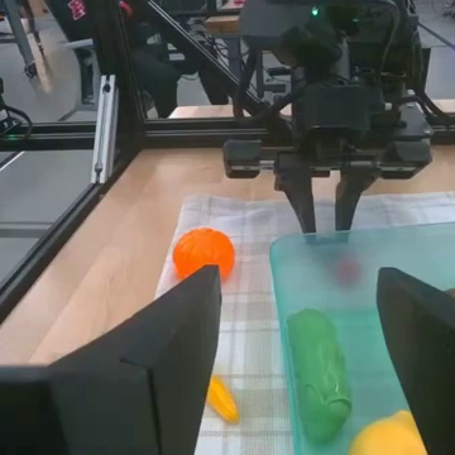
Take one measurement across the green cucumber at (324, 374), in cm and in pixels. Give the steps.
Real span ≈ 3.1 cm
Edge pixels: (293, 379), (345, 372)
Span in the image = sqrt((345 - 293)^2 + (379 - 372)^2) = 52 px
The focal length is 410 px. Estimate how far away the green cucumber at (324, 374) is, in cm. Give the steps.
Distance = focal length * real span / span in the image = 410 * 3.1 / 52 = 24.4 cm
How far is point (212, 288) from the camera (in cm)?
9.3
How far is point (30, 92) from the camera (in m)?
3.552
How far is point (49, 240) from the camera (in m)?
0.424
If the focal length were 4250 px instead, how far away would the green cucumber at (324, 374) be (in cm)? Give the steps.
Distance = focal length * real span / span in the image = 4250 * 3.1 / 52 = 253.4 cm
